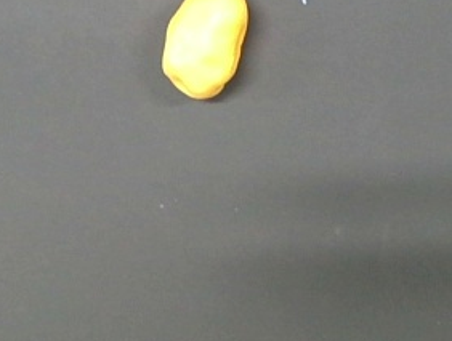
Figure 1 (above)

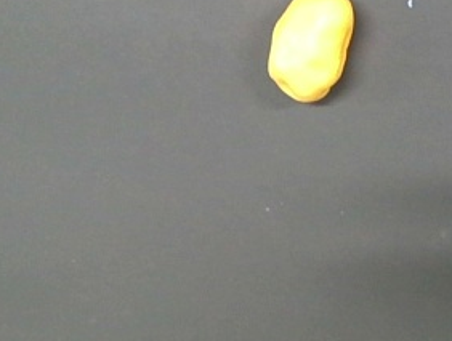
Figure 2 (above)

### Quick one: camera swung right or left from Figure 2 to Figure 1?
right

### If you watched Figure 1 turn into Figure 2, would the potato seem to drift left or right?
right

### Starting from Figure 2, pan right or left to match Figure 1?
right

